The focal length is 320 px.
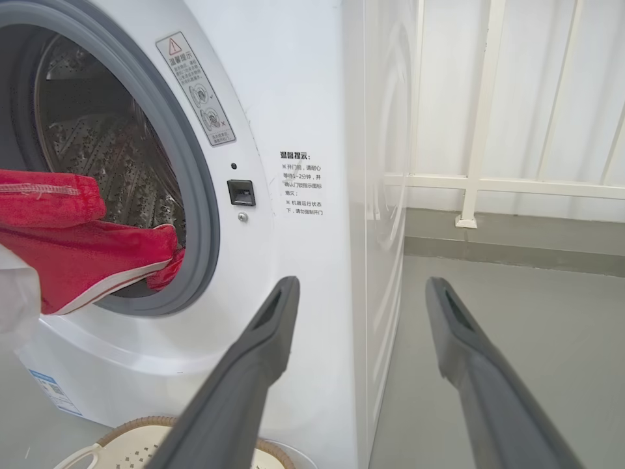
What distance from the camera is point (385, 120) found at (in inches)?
12.76

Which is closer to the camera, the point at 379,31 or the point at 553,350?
the point at 379,31

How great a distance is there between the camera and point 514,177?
1092 millimetres

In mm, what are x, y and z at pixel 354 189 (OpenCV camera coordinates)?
(32, -34, 243)

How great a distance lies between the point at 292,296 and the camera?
10.1 cm

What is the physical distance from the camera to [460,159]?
113.4cm

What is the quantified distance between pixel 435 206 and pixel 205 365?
1.104 m

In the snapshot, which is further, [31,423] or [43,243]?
[31,423]

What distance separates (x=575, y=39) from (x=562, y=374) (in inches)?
36.94

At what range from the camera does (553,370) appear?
0.599m

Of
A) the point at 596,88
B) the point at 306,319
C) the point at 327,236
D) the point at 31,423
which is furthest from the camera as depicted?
the point at 596,88

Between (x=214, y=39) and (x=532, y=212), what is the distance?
129.1 cm

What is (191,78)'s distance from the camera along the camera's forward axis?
25.6 cm

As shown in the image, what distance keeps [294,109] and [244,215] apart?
0.354 feet

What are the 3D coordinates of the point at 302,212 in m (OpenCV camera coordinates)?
(-0.008, -0.016, 0.248)

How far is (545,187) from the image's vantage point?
0.987 m

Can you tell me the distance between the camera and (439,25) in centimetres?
101.8
